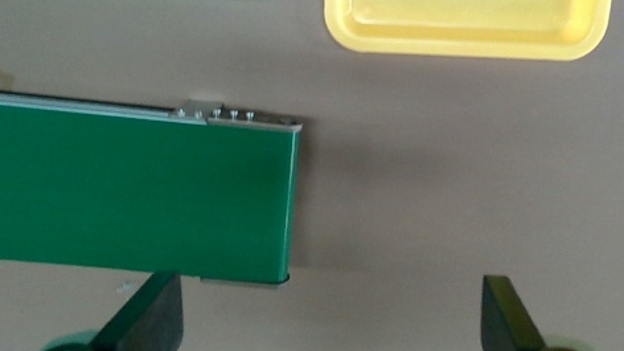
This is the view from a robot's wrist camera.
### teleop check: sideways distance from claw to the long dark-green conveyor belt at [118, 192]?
left 21.3 centimeters

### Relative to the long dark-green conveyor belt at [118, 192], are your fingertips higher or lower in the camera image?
lower

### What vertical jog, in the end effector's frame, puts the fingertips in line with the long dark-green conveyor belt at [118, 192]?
down 5.6 centimeters

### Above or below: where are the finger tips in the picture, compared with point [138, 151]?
below

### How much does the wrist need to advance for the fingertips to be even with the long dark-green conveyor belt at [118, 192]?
29.0 centimeters

